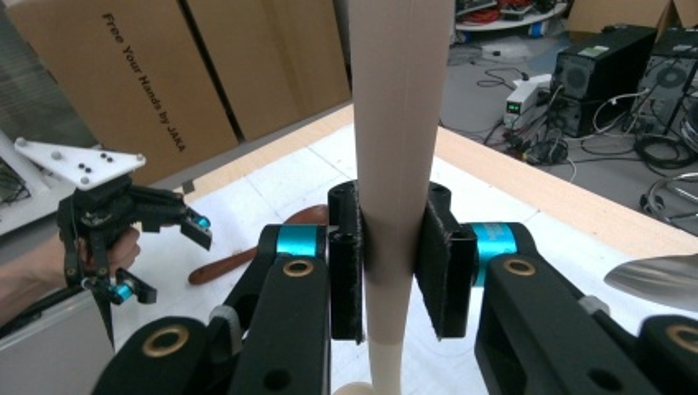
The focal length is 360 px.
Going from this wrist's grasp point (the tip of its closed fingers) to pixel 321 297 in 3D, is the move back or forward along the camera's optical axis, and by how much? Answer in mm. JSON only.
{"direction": "back", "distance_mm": 53}

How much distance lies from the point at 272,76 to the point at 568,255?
1933mm

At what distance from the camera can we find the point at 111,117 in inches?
68.23

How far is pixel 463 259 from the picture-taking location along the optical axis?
0.08 m

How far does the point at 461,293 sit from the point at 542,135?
1799mm

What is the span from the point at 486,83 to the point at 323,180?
1957 millimetres

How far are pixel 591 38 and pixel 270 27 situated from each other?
153.3cm

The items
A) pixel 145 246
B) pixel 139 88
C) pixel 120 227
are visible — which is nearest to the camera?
pixel 120 227

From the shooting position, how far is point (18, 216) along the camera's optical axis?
6.022 feet

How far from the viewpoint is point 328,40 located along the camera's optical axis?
2101mm

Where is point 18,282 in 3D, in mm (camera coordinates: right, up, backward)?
(-366, -95, -394)

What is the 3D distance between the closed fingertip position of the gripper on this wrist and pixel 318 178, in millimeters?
491

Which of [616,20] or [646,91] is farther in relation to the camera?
[616,20]

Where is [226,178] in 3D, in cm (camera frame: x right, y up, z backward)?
(-23.4, 3.4, -67.9)

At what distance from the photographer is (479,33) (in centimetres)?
282.3

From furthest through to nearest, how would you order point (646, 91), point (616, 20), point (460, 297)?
point (616, 20)
point (646, 91)
point (460, 297)

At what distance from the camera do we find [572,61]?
1468 mm

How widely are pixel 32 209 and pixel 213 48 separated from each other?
128.0 cm

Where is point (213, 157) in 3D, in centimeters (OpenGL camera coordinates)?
(-79.4, 22.9, -208.2)

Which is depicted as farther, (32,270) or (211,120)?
(211,120)

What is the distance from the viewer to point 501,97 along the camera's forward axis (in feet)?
6.64

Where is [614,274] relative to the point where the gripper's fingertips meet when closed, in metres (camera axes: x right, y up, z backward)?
(0.184, -0.050, -0.146)

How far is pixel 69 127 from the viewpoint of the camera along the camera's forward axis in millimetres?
2451

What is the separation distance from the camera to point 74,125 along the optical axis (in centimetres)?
246.2

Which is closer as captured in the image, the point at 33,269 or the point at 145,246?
the point at 33,269

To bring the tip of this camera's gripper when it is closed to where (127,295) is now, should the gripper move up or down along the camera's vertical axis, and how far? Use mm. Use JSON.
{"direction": "down", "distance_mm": 83}

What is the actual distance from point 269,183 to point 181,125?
155.1 cm
